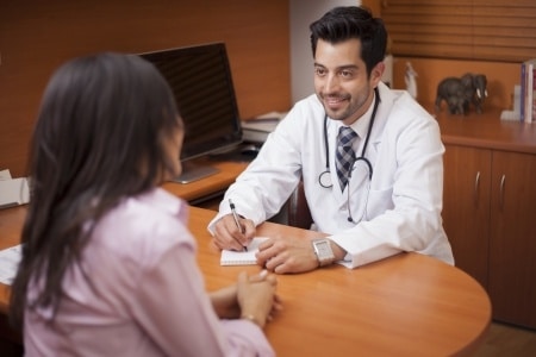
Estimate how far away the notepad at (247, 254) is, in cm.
198.7
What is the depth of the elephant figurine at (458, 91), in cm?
349.8
